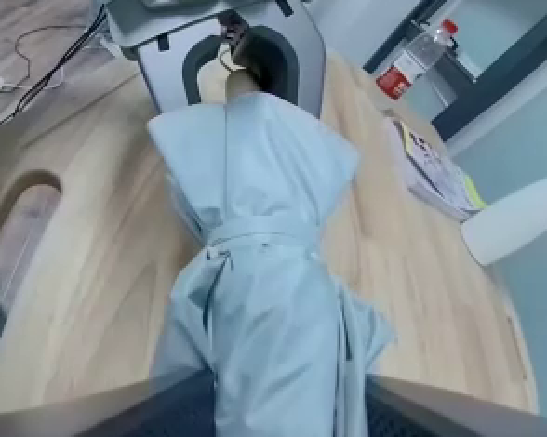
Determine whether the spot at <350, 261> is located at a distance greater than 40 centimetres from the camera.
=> No.
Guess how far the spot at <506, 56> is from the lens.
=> The estimated depth of the spot at <506, 56> from the camera is 78.3 centimetres.
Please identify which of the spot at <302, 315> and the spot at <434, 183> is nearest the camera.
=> Of the spot at <302, 315> and the spot at <434, 183>, the camera is closer to the spot at <302, 315>.
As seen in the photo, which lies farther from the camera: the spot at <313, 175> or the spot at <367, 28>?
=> Of the spot at <313, 175> and the spot at <367, 28>, the one farther from the camera is the spot at <367, 28>.
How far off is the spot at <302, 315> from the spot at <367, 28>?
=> The straight-line distance between the spot at <367, 28> and the spot at <302, 315> is 190.1 centimetres.
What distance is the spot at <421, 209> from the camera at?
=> The distance from the camera to the spot at <421, 209> is 40.7 centimetres.
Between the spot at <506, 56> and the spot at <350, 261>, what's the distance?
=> The straight-line distance between the spot at <506, 56> and the spot at <350, 261> is 115.1 centimetres.
